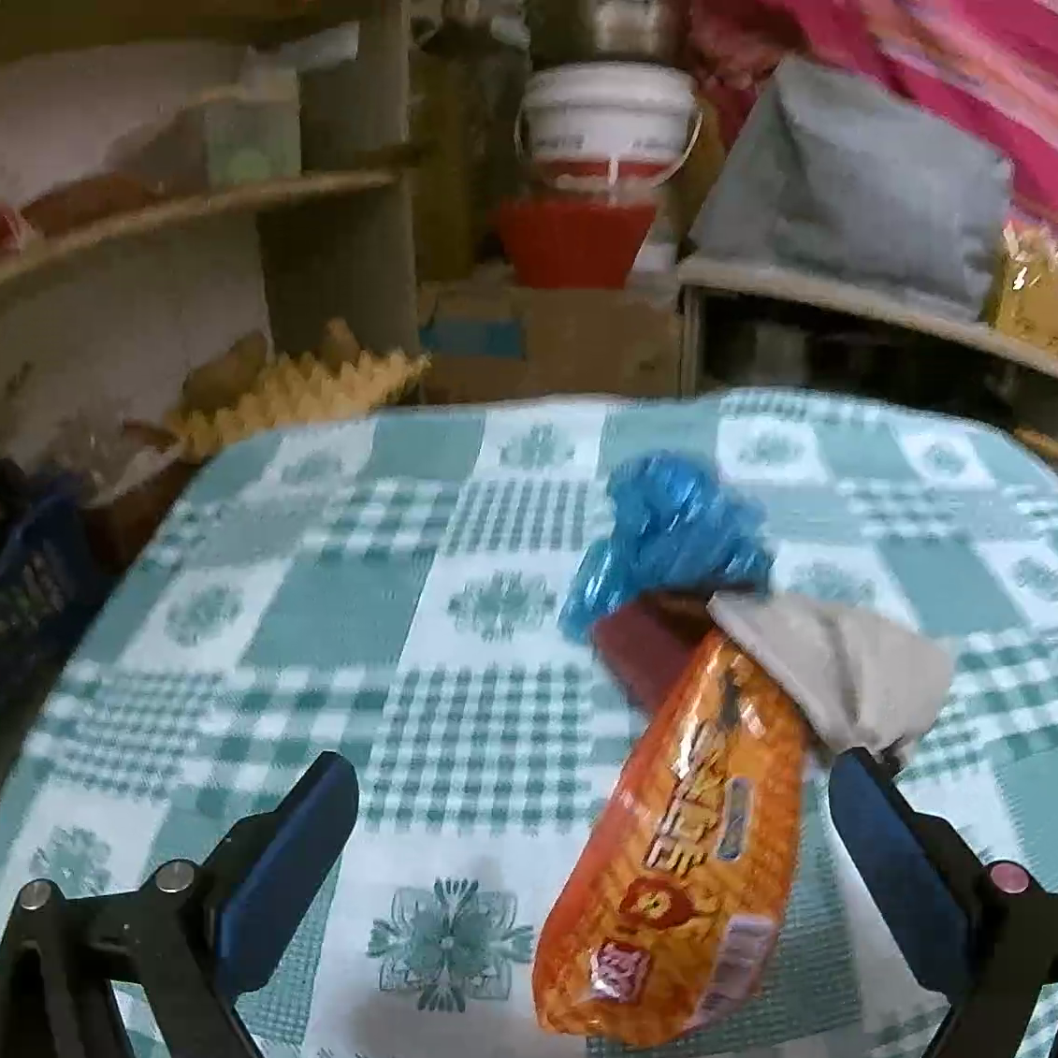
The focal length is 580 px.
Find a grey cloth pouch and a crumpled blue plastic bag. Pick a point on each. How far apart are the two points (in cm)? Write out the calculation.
Grey cloth pouch: at (843, 664), depth ~ 18.8 cm
Crumpled blue plastic bag: at (665, 532), depth ~ 17.7 cm
Offset across the image ~ 7.8 cm
Depth offset = 18.8 - 17.7 = 1.1 cm
Distance = sqrt(offset across the image**2 + depth offset**2) = sqrt(7.8**2 + 1.1**2) = 7.9 cm
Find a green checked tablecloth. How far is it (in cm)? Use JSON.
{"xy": [365, 655], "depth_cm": 23.0}
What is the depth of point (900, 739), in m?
0.175
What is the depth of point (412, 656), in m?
0.231
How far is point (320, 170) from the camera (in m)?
0.536
